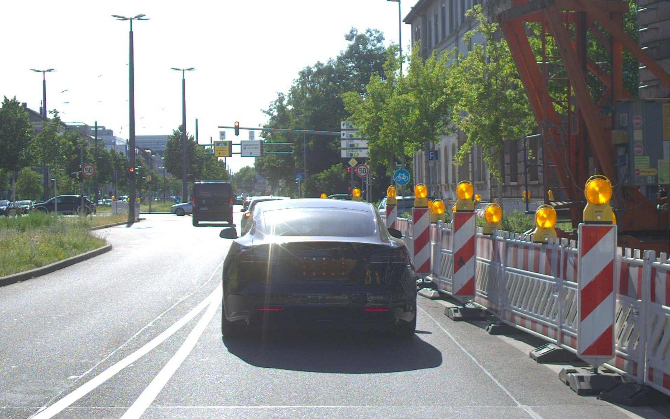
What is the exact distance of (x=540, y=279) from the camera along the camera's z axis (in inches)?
471

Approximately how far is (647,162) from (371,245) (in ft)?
15.4

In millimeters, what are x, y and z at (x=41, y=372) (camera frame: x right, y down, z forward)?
(-2417, 1376, 9916)

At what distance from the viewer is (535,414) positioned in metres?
8.42

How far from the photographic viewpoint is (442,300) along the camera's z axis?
17104 mm

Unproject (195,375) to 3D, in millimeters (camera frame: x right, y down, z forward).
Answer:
(-1142, 1414, 9989)

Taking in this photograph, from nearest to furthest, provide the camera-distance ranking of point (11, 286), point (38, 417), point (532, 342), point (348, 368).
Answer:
point (38, 417) < point (348, 368) < point (532, 342) < point (11, 286)

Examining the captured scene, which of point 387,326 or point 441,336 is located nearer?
point 387,326

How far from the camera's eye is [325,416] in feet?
27.1

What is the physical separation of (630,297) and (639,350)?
16.8 inches

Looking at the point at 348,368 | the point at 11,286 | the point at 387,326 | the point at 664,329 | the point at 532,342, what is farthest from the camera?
the point at 11,286

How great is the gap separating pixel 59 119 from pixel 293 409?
5298 centimetres

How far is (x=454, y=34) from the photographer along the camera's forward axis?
6330 centimetres

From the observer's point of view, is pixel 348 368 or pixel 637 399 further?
pixel 348 368

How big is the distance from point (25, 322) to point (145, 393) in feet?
16.8

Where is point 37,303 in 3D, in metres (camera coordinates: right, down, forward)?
(-3.92, 1.30, 15.90)

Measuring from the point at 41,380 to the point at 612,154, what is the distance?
26.1ft

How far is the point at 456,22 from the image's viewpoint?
207ft

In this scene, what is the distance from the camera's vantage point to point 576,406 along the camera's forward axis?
8.89m

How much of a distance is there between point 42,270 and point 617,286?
44.8 feet

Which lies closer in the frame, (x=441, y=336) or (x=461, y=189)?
(x=441, y=336)

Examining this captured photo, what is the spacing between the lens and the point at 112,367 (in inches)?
406

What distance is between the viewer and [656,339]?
8.74m
